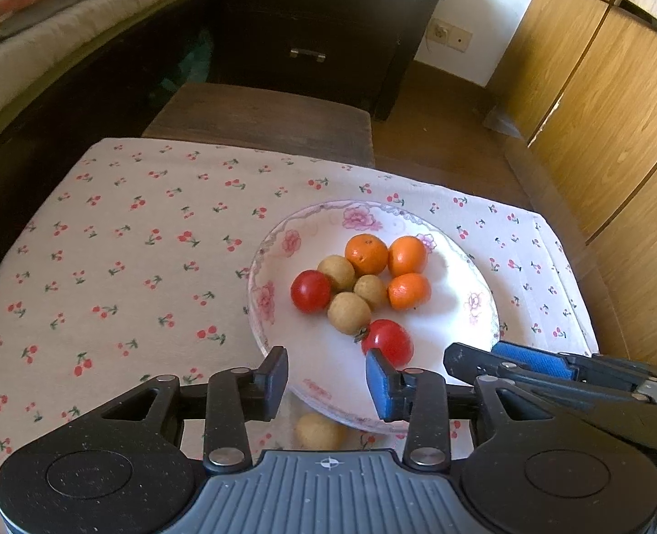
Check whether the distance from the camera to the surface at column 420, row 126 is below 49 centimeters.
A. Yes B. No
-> B.
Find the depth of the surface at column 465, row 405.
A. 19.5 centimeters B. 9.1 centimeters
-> B.
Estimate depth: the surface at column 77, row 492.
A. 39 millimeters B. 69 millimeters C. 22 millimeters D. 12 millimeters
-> A.
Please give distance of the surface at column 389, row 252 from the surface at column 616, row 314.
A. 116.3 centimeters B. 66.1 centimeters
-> B.
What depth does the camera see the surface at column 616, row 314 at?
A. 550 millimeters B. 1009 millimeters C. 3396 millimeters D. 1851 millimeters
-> A.
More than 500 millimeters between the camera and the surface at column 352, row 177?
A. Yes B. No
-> B.
